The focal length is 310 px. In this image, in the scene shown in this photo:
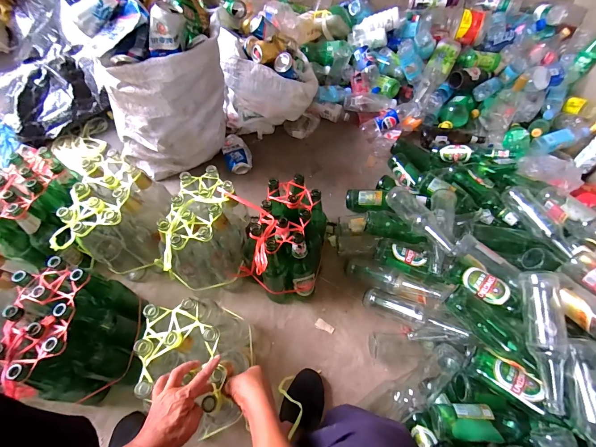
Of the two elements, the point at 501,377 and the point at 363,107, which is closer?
the point at 501,377

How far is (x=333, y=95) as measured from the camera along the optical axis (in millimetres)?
1166

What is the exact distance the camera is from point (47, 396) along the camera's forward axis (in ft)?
1.866

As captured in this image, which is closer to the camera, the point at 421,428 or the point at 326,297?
the point at 421,428

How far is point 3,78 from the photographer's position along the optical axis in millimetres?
1015

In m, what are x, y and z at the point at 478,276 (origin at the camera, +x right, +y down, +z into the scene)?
(0.408, 0.120, 0.700)

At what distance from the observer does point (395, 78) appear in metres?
1.205

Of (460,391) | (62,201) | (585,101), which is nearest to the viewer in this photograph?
(460,391)

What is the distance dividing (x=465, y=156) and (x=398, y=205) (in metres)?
0.355

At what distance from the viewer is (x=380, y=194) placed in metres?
0.947

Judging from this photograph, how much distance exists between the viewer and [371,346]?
2.571ft

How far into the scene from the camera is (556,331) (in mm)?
620

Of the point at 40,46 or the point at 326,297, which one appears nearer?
the point at 326,297

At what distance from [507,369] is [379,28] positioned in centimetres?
118.1

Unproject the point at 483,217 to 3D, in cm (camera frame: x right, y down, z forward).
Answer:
(52.5, -1.8, 87.6)

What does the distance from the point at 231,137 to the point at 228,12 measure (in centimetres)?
39.4

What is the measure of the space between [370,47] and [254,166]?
0.653 m

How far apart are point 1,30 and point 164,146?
1.008 metres

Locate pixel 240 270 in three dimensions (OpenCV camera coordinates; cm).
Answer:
(-15.4, 12.5, 82.9)

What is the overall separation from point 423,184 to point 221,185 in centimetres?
60.3

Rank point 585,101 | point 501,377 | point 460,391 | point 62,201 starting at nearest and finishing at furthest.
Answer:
point 501,377, point 460,391, point 62,201, point 585,101

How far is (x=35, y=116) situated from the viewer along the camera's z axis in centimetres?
100.2

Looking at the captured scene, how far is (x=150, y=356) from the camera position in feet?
1.810
